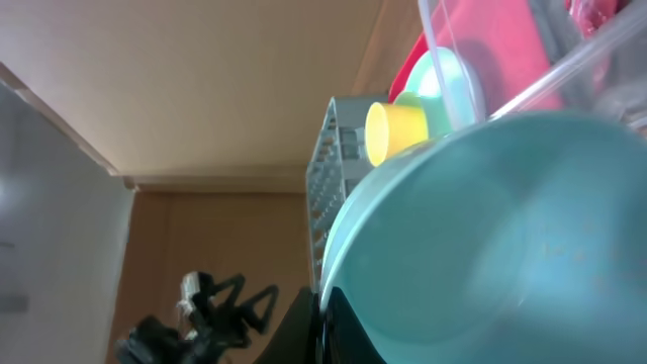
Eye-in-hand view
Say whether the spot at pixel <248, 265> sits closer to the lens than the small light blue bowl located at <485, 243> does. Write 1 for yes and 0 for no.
0
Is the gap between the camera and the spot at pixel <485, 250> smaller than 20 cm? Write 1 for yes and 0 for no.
1
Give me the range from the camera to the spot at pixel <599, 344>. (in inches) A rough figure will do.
Close to 5 in.
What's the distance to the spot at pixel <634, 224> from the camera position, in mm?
Somewhere near 116 mm.
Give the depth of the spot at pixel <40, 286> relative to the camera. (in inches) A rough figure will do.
Maybe 81 in.
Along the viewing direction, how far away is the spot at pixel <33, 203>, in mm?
2165 mm from the camera.
